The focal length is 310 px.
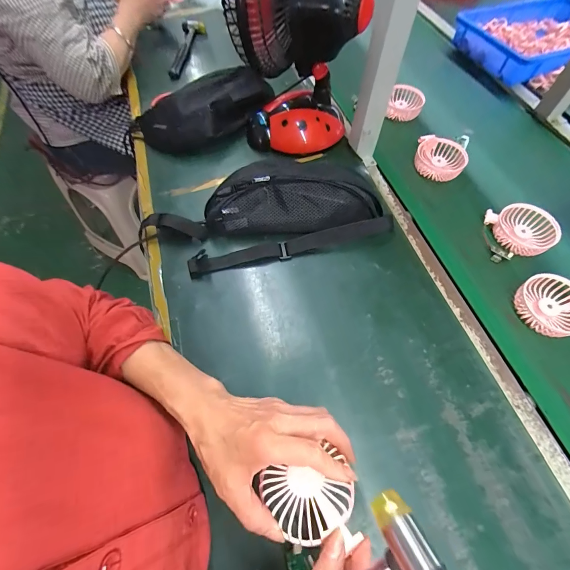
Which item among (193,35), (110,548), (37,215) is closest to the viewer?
(110,548)

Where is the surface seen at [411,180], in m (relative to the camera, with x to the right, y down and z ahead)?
(0.235, -0.194, 0.576)

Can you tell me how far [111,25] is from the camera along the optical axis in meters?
0.685

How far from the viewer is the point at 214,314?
45.0 cm

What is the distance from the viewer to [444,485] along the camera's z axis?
1.137 ft

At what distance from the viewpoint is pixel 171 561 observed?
0.835 feet

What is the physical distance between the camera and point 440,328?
0.433 m

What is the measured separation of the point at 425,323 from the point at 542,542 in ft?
0.823

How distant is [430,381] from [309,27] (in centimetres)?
52.9

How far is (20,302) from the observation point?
0.273m

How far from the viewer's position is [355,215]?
0.478 m

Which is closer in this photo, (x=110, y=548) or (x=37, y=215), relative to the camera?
(x=110, y=548)

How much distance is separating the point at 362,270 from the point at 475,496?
0.305 meters

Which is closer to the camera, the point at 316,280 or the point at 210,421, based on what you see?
the point at 210,421

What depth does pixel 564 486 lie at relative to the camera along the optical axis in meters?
0.345

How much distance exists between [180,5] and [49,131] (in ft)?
1.603

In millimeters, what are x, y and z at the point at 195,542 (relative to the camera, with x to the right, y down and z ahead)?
(-83, 239, 289)

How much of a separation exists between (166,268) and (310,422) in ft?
1.095

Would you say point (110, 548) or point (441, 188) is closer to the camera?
point (110, 548)

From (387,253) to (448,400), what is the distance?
0.221 m

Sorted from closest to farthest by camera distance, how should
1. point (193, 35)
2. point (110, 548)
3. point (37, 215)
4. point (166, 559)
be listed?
point (110, 548), point (166, 559), point (193, 35), point (37, 215)

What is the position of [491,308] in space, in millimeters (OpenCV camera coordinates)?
(322, 37, 485)

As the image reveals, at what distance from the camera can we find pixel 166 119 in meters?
0.572
